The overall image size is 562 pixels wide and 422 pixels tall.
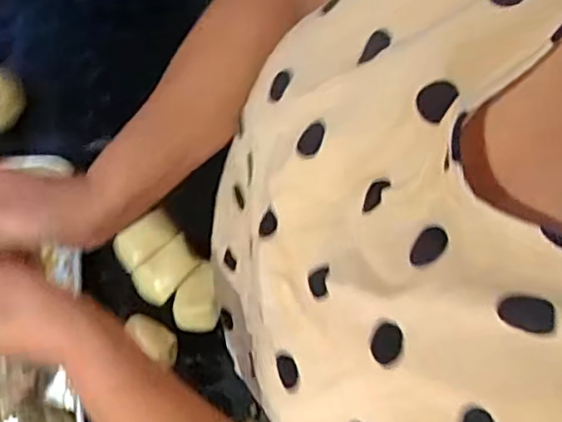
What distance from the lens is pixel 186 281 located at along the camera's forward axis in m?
0.663

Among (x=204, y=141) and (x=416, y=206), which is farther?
(x=204, y=141)

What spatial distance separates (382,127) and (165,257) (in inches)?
17.00

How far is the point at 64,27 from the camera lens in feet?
2.545

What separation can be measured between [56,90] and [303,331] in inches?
22.22

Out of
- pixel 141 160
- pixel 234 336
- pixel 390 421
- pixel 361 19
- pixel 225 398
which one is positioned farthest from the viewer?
pixel 225 398

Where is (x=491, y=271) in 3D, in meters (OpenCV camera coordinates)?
(0.077, 0.022, 0.230)

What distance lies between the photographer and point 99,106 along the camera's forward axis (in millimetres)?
742

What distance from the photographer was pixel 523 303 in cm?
21.8

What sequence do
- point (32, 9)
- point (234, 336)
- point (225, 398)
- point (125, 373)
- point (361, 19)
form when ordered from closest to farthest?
point (361, 19), point (125, 373), point (234, 336), point (225, 398), point (32, 9)

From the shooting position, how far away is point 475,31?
243mm

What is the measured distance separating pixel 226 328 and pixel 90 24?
19.80 inches

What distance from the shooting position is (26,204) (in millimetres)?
349

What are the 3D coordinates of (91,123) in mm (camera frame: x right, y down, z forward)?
(-233, -108, 728)

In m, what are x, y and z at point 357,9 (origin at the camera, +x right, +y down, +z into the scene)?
(0.037, -0.097, 0.294)

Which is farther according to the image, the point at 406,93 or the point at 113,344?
the point at 113,344

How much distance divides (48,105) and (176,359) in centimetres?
34.6

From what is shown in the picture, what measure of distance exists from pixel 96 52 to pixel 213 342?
0.403m

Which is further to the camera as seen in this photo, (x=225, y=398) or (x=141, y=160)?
(x=225, y=398)

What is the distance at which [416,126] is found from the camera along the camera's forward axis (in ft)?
0.879

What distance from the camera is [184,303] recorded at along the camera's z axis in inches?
25.77

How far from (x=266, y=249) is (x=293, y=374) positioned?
66mm

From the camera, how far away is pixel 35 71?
0.744 meters
